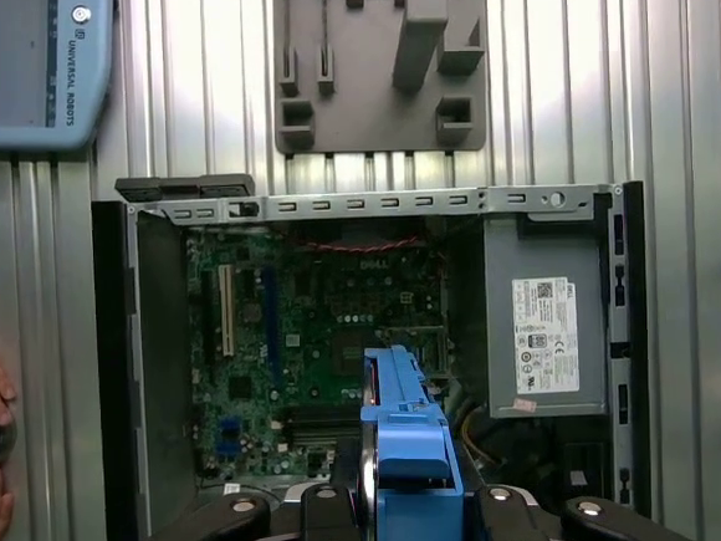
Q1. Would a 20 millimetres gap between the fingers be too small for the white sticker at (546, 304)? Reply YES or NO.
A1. YES.

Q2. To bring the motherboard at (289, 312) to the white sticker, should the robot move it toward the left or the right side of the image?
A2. Right.

